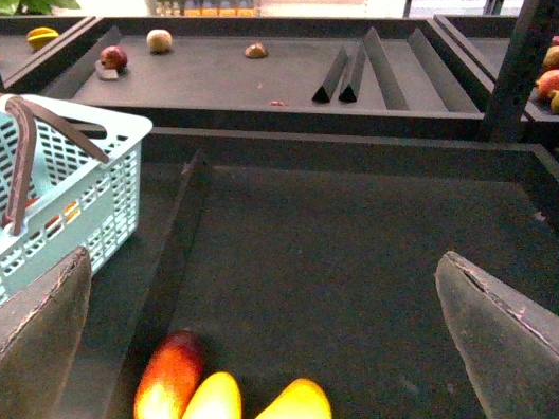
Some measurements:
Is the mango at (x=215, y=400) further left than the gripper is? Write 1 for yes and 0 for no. 1
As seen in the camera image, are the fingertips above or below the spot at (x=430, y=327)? Above
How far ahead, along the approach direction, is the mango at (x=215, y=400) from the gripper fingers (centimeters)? About 17.0 cm
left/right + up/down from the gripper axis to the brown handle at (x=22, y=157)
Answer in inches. Left by 7.8 in, down by 4.5 in
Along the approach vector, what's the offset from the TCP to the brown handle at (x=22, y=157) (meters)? About 0.264 m
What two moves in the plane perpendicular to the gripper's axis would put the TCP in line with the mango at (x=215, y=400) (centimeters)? Left by 2.2 cm, down by 33.8 cm
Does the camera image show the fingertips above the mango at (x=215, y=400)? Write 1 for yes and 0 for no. 1
